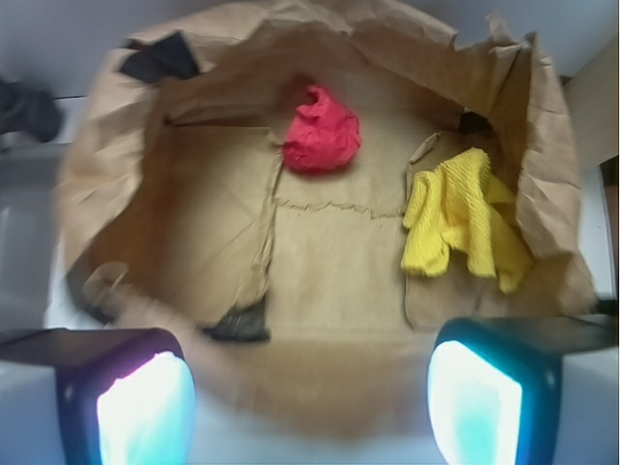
Q1. how much further is the point at (201, 443) than the point at (507, 94) from the cam
A1. Around 4.9 cm.

Q2. When you look at this picture and think about how far things are from the camera, which would you say is nearer, the point at (501, 239) or the point at (335, 172)?
A2. The point at (501, 239).

Q3. What distance is there between the point at (507, 94) and the point at (501, 239)?
A3. Around 8.7 cm.

Q4. Find the real distance, not the image one, between the point at (174, 143) and the point at (335, 172).
A4. Around 13.1 cm.

Q5. How far is the point at (201, 443) away from the point at (606, 292)?
A5. Around 33.7 cm.

